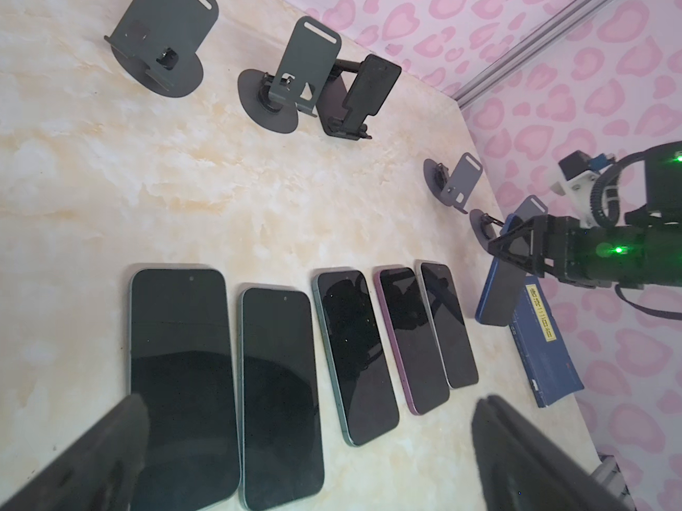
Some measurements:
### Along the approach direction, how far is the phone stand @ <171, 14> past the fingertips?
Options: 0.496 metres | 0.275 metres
0.275 metres

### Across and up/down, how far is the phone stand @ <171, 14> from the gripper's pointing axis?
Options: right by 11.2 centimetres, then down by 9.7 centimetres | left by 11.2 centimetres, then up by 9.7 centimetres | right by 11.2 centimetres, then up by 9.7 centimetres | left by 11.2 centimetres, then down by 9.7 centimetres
left by 11.2 centimetres, then up by 9.7 centimetres

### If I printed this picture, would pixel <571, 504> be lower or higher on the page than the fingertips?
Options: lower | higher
lower

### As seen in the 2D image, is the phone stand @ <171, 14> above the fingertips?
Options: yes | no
yes

